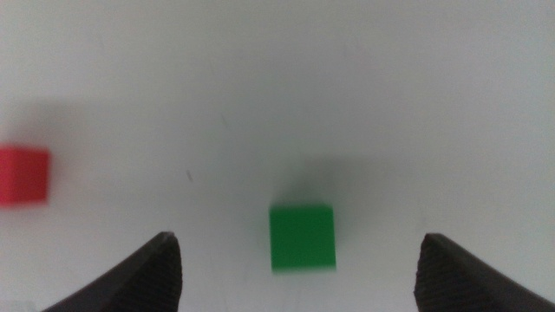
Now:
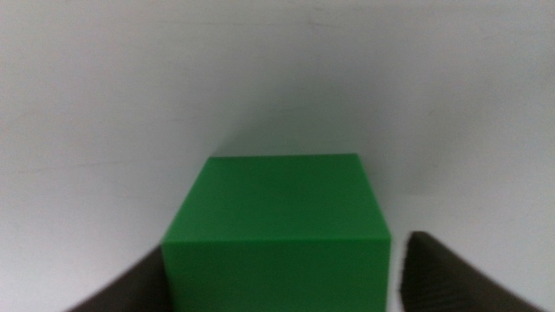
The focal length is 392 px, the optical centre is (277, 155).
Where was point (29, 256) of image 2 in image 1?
[195, 236]
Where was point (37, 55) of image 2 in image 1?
[216, 154]
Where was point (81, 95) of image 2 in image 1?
[228, 168]
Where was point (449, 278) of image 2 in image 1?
on the gripper
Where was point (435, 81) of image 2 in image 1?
[353, 161]
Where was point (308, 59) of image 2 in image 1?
[309, 154]
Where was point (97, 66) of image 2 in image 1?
[236, 157]
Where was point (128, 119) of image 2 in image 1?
[245, 176]
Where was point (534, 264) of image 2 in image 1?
[404, 234]
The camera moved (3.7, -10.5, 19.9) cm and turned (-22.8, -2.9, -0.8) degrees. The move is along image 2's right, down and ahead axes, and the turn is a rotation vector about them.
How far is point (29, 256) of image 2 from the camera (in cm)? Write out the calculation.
In image 1: (195, 236)
Lens distortion: small
Corrected for the turn = (195, 236) rotated by (22.8, 2.9, 0.8) degrees = (216, 77)
Disparity in x = 216 − 29 = 187 px
Pixels from centre = 216 − 277 = -61 px
Depth = (focal length × move right − pixels from centre × move ahead) ÷ disparity = (392 × 3.7 − (-61) × 19.9) ÷ 187 = (1450.4 − (-1213.9)) ÷ 187 = 2664.3 ÷ 187 = 14.2 cm
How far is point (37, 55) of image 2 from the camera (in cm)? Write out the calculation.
In image 1: (216, 154)
Lens distortion: small
Corrected for the turn = (216, 154) rotated by (22.8, 2.9, 0.8) degrees = (233, -11)
Disparity in x = 233 − 37 = 196 px
Pixels from centre = 233 − 277 = -44 px
Depth = (focal length × move right − pixels from centre × move ahead) ÷ disparity = (392 × 3.7 − (-44) × 19.9) ÷ 196 = (1450.4 − (-875.6)) ÷ 196 = 2326 ÷ 196 = 11.9 cm
